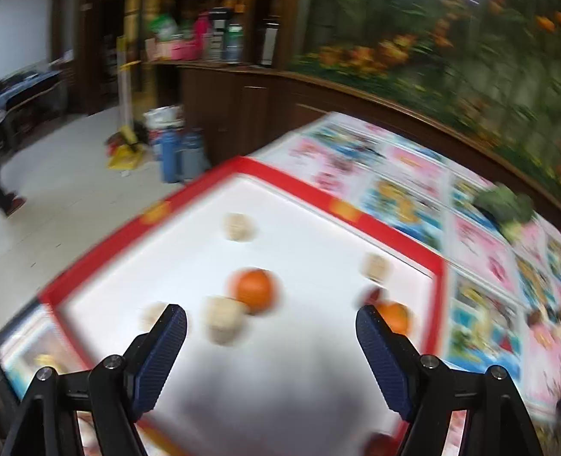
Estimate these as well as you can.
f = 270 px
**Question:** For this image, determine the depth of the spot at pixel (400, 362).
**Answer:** Somewhere near 0.069 m.

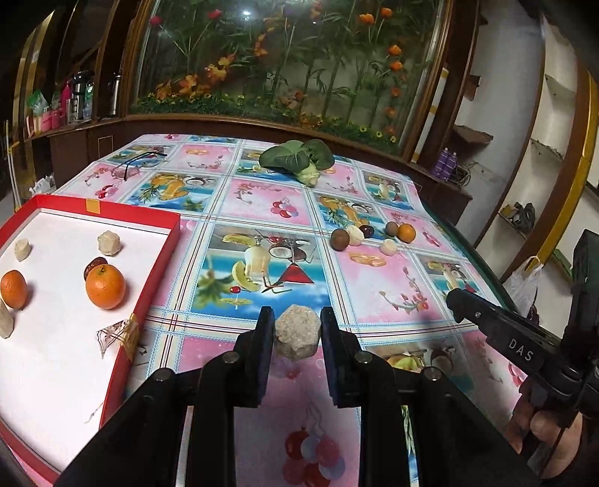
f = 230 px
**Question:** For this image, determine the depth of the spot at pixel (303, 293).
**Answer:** Somewhere near 0.207 m.

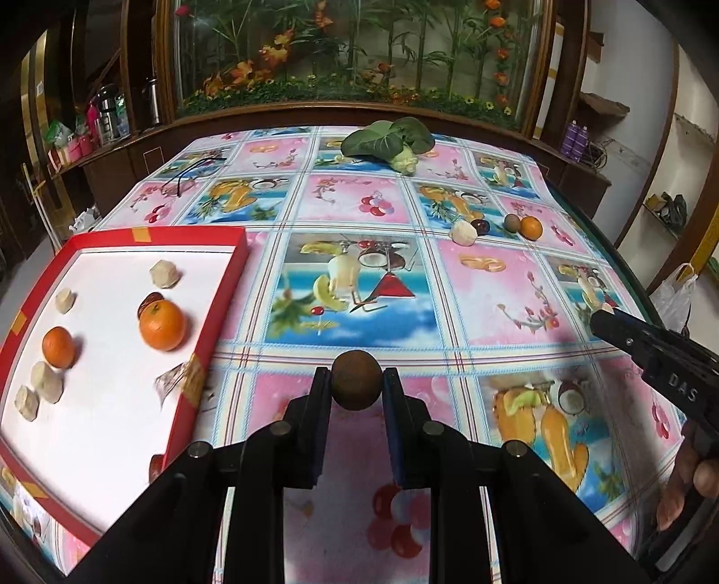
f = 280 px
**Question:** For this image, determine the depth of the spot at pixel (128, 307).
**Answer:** Somewhere near 0.171 m.

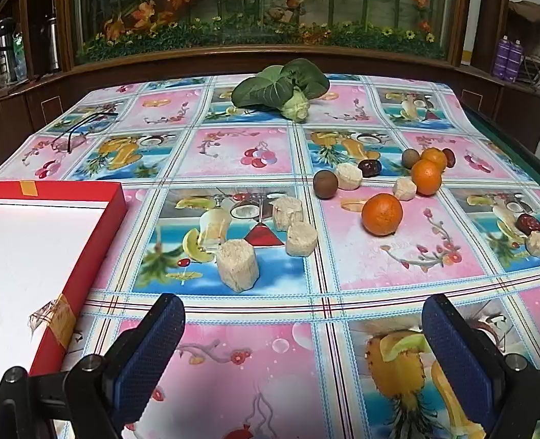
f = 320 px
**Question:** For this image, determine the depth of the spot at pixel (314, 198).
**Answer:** Somewhere near 0.278 m.

